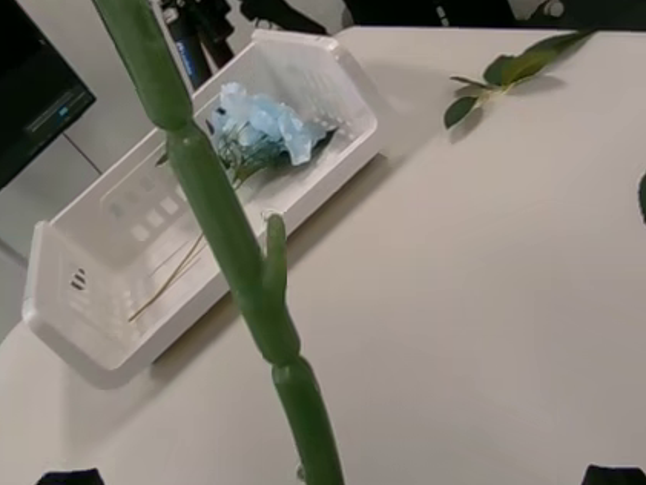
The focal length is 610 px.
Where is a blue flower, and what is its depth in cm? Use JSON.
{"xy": [267, 134], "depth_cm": 63.4}
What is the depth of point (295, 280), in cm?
52.4
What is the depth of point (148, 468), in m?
0.455
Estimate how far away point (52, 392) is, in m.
0.650
